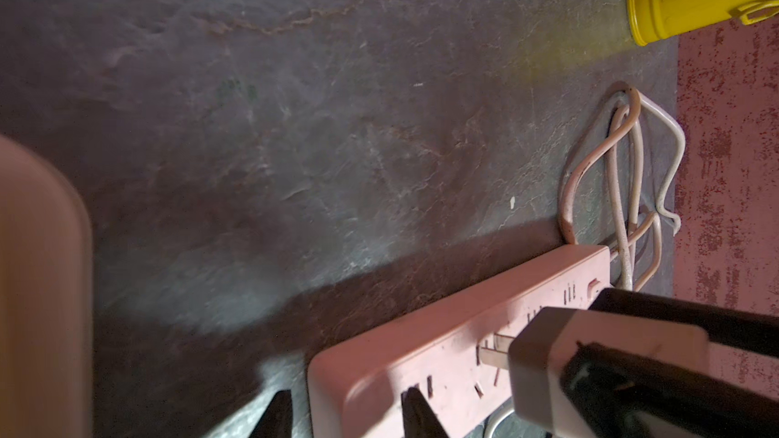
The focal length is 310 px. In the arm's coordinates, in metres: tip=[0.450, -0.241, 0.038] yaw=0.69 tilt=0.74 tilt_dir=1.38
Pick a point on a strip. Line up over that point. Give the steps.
Strip: pixel (433, 338)
Going straight down, the gripper lands at: (347, 404)
Gap right in the picture ≈ 0.036 m
Gap up in the picture ≈ 0.013 m
Picture right, in the arm's axes = (cos(yaw), sin(yaw)) = (cos(0.69), sin(0.69)) = (0.771, 0.637)
Picture up, in the arm's axes = (-sin(yaw), cos(yaw)) = (-0.637, 0.771)
Move = gap right × picture right + gap up × picture up = 0.036 × (0.771, 0.637) + 0.013 × (-0.637, 0.771) = (0.019, 0.033) m
Goal = tip + move = (0.450, -0.241) + (0.019, 0.033) = (0.469, -0.208) m
Distance to move = √(0.019² + 0.033²) = 0.038 m
Lined up to begin with (within 0.02 m)? 0.038 ≥ 0.02, so no
